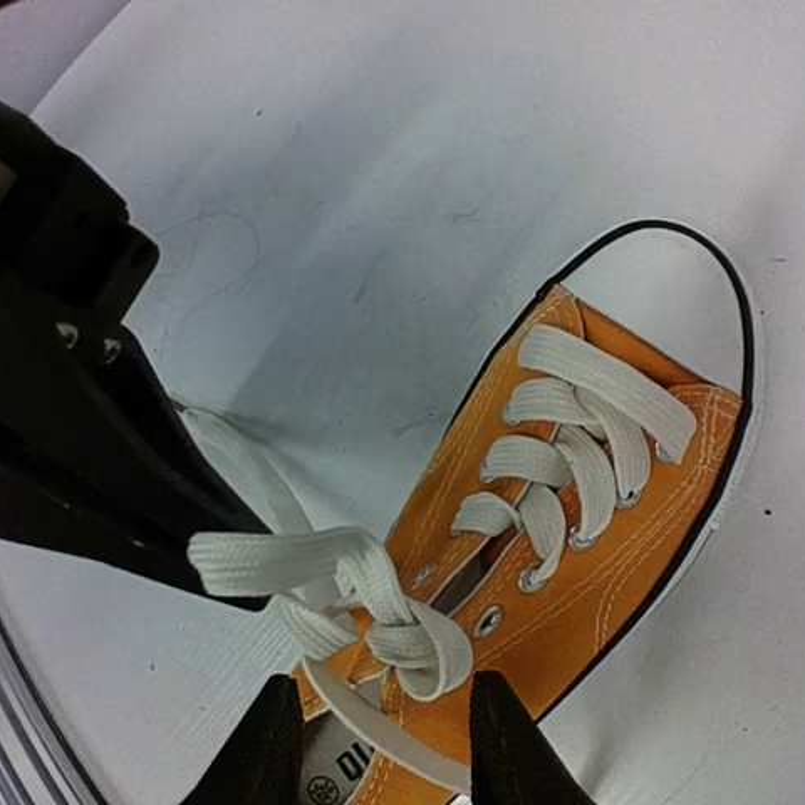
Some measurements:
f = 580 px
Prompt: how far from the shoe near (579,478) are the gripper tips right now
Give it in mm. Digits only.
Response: 68

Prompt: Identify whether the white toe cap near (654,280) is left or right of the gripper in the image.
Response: right

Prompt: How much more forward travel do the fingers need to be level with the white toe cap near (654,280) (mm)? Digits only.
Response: 89

